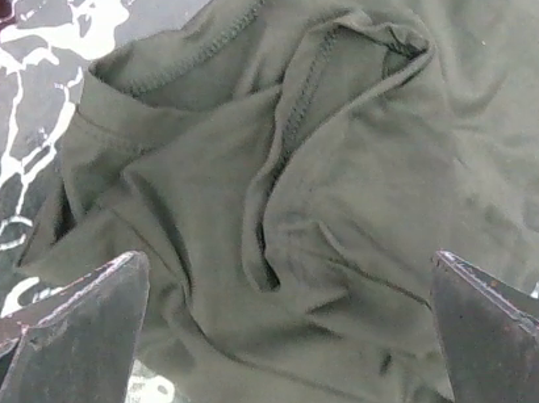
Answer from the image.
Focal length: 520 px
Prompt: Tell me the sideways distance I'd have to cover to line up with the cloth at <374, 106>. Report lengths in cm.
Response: Right 3.9 centimetres

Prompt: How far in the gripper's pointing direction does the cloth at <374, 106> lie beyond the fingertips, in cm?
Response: 9.7 centimetres

